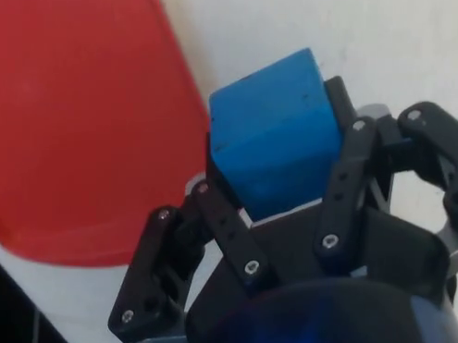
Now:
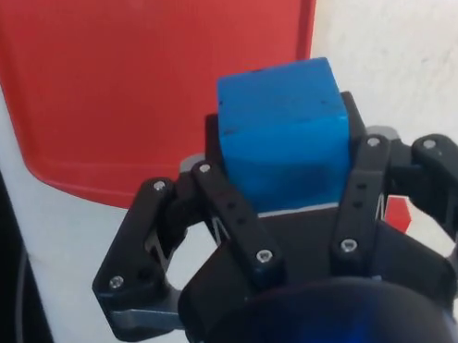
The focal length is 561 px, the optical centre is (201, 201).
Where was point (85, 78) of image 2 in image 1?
[20, 164]
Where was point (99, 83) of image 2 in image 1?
[34, 166]
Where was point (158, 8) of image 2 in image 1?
[50, 90]
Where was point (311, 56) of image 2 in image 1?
[208, 93]
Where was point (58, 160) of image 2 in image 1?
[33, 238]
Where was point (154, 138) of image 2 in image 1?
[104, 201]
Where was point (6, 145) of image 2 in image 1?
out of view
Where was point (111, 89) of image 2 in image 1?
[46, 168]
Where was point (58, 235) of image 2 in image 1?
[67, 301]
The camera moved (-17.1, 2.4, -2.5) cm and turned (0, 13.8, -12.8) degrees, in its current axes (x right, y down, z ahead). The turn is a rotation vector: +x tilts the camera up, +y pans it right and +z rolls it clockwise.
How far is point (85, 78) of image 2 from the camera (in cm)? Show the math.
Same point in image 1: (20, 164)
Lens distortion: small
Corrected for the turn = (20, 164) rotated by (0, -13.8, 12.8) degrees = (-129, 100)
Shift in x = -129 - 85 = -214 px
Pixels from centre = -129 - 201 = -330 px
Depth = (focal length * move right - pixels from centre * move ahead) / shift = (561 * (-17.1) - (-330) * (-2.5)) / (-214) = (-9593.1 - 825) / (-214) = -10418.1 / (-214) = 48.7 cm
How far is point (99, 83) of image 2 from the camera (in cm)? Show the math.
Same point in image 1: (34, 166)
Lens distortion: small
Corrected for the turn = (34, 166) rotated by (0, -13.8, 12.8) degrees = (-113, 106)
Shift in x = -113 - 99 = -212 px
Pixels from centre = -113 - 201 = -314 px
Depth = (focal length * move right - pixels from centre * move ahead) / shift = (561 * (-17.1) - (-314) * (-2.5)) / (-212) = (-9593.1 - 785) / (-212) = -10378.1 / (-212) = 49.0 cm
